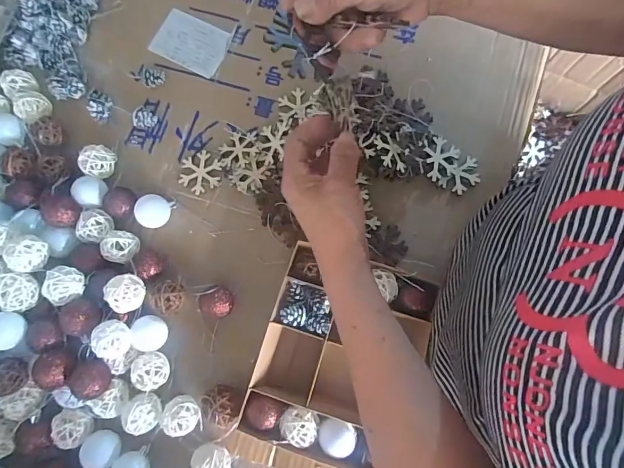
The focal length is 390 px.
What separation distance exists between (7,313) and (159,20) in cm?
40.2

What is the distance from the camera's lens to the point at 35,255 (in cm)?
40.7

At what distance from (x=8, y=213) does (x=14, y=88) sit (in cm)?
15.5

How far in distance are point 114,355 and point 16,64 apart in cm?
39.8

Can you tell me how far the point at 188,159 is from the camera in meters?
0.48

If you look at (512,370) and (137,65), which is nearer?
(512,370)

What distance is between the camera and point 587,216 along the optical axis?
19.9 centimetres

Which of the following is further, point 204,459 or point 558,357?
point 204,459

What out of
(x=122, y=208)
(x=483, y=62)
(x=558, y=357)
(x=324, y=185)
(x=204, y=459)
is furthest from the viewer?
(x=483, y=62)

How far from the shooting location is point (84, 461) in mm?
397

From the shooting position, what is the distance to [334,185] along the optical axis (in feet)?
0.95

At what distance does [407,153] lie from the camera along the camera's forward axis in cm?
46.5

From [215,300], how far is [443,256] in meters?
0.27

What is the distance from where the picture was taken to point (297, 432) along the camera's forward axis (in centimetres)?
38.2

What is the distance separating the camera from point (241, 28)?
1.709 feet

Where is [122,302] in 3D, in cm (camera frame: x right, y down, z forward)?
(-19.7, 7.1, 40.3)

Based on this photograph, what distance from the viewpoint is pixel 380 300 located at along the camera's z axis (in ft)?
0.93

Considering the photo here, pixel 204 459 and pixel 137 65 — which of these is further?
pixel 137 65

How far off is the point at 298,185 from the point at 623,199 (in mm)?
196

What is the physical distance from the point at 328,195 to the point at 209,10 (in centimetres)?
39.2

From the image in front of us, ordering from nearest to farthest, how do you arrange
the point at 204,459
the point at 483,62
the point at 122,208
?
the point at 204,459, the point at 122,208, the point at 483,62

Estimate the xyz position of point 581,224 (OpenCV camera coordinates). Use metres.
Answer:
(0.139, -0.005, 0.201)

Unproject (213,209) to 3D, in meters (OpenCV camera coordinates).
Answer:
(-0.121, -0.030, 0.474)
